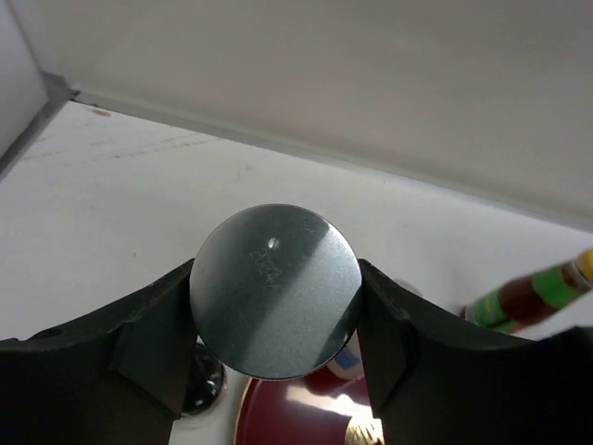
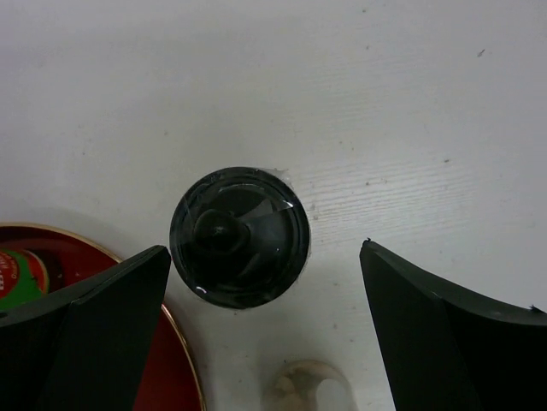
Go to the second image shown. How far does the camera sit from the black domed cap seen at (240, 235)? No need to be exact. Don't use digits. eleven centimetres
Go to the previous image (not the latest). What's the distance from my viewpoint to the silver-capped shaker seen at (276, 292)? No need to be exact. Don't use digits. twelve centimetres
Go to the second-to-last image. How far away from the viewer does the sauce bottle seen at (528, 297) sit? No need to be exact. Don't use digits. thirty-seven centimetres
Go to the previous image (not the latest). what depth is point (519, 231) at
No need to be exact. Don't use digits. fifty-six centimetres
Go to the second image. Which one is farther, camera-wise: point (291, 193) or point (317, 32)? point (317, 32)
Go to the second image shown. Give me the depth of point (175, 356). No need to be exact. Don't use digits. twenty-four centimetres
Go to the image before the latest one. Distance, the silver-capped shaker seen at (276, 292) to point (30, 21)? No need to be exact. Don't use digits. sixty-two centimetres
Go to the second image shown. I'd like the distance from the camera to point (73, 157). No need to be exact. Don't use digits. twenty-seven centimetres
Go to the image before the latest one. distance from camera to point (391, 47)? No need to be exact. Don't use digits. forty-three centimetres
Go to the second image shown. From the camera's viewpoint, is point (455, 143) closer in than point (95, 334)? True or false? false
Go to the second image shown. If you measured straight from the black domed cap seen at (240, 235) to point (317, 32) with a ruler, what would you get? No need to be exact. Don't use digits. twenty-two centimetres
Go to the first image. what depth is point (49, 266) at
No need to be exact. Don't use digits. forty-two centimetres
